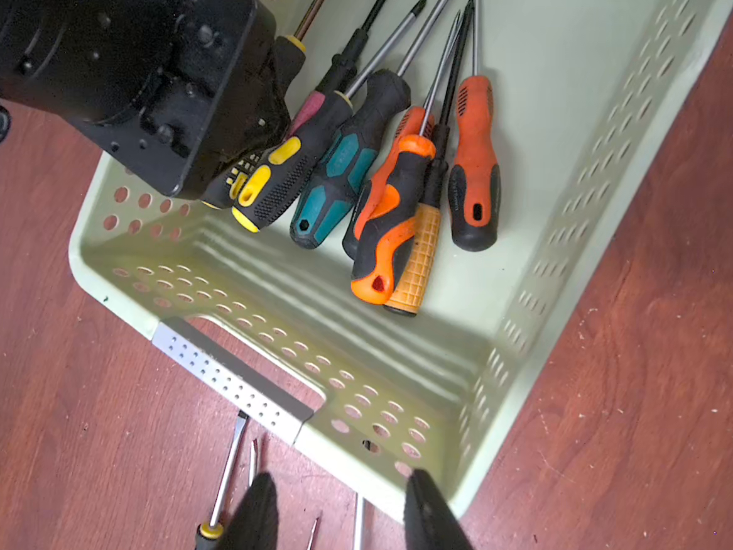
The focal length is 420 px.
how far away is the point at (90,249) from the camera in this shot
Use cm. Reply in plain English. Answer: The picture puts the point at (90,249) at a depth of 20.7 cm.
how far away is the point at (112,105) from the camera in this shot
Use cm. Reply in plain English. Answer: The picture puts the point at (112,105) at a depth of 13.5 cm.
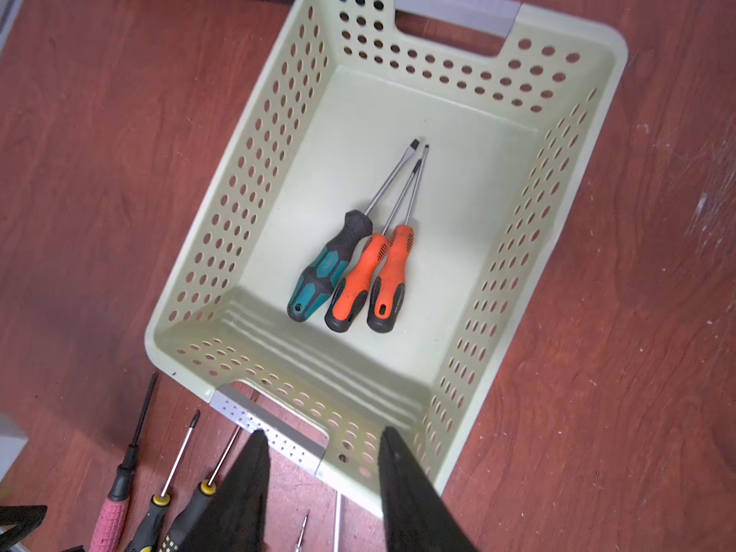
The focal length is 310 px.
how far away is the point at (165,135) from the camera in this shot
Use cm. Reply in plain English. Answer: The picture puts the point at (165,135) at a depth of 30.6 cm.
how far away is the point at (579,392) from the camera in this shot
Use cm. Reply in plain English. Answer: The picture puts the point at (579,392) at a depth of 25.8 cm.
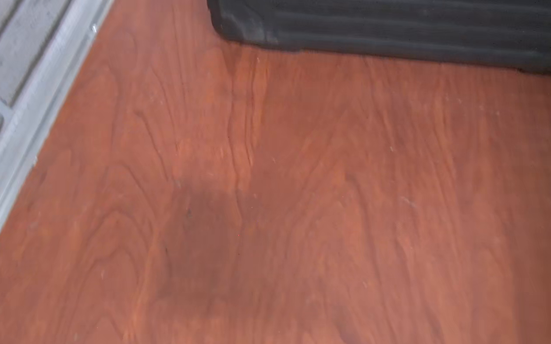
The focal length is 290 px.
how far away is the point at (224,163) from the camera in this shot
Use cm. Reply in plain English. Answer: The picture puts the point at (224,163) at a depth of 24.6 cm.
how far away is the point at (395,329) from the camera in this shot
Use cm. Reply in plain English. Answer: The picture puts the point at (395,329) at a depth of 20.3 cm.
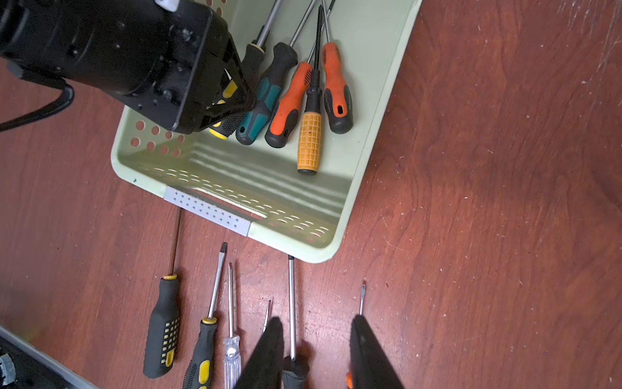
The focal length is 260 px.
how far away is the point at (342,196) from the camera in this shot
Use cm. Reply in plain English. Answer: The picture puts the point at (342,196) at a depth of 25.2 cm.
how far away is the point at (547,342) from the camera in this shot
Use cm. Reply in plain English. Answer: The picture puts the point at (547,342) at a depth of 20.5 cm.
